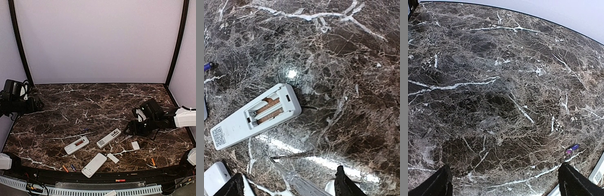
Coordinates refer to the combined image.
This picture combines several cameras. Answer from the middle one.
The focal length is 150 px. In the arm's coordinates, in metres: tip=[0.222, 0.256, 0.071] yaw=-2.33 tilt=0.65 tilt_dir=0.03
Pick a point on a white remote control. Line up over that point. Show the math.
White remote control: at (235, 124)
Going straight down, the gripper lands at: (317, 154)
Gap right in the picture ≈ -0.098 m
Gap up in the picture ≈ 0.027 m
Picture right, in the arm's axes = (cos(yaw), sin(yaw)) = (cos(-2.33), sin(-2.33)) = (-0.688, -0.725)
Picture up, in the arm's axes = (-sin(yaw), cos(yaw)) = (0.725, -0.688)
Move = gap right × picture right + gap up × picture up = -0.098 × (-0.688, -0.725) + 0.027 × (0.725, -0.688) = (0.087, 0.052) m
Goal = tip + move = (0.222, 0.256) + (0.087, 0.052) = (0.309, 0.308) m
Distance to move = √(0.087² + 0.052²) = 0.101 m
Lined up before the move (within 0.02 m)? 0.101 ≥ 0.02, so no
